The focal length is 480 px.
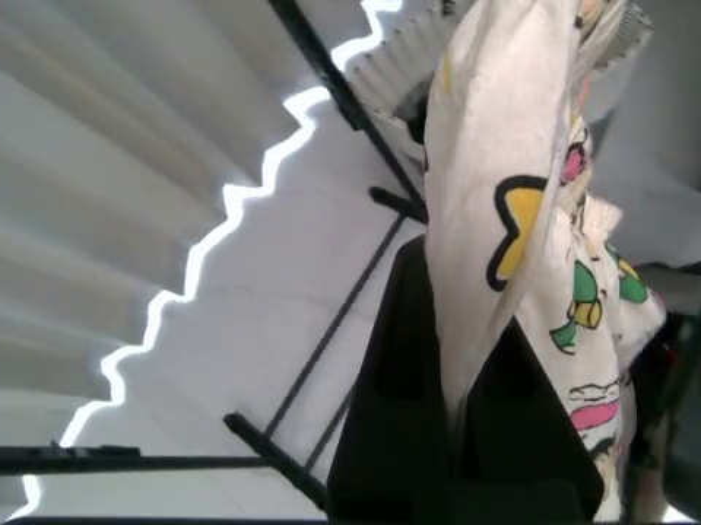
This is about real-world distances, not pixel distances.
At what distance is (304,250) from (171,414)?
0.58 metres

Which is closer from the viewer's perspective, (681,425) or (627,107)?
(681,425)

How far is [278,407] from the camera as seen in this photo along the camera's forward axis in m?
1.23

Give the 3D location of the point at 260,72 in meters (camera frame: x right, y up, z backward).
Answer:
(-0.198, 0.429, -1.088)

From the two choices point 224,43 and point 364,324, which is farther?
point 364,324

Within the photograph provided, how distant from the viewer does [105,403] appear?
4.018 ft

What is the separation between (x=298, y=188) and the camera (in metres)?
1.34

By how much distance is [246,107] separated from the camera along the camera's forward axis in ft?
3.65

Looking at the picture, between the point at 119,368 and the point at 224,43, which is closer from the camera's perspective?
the point at 224,43

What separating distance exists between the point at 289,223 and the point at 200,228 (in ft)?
0.93

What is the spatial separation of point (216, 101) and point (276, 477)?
88.3cm

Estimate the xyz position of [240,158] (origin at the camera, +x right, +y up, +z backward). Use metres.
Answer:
(-0.259, 0.250, -1.163)

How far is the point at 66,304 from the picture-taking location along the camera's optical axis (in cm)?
102.9

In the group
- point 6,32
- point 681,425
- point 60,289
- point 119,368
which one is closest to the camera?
point 681,425

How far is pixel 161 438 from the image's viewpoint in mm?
1321

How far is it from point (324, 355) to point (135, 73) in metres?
0.75

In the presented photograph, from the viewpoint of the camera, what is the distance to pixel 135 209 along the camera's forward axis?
1035mm

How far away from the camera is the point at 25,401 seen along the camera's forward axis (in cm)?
106.3

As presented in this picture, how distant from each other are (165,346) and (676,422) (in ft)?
3.85

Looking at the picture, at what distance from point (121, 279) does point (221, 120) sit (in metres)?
0.41

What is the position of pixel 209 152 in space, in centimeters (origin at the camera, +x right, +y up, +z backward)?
(-31.4, 24.9, -110.5)

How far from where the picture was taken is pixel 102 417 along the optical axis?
1222mm

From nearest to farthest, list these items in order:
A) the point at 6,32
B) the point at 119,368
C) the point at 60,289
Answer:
1. the point at 6,32
2. the point at 60,289
3. the point at 119,368
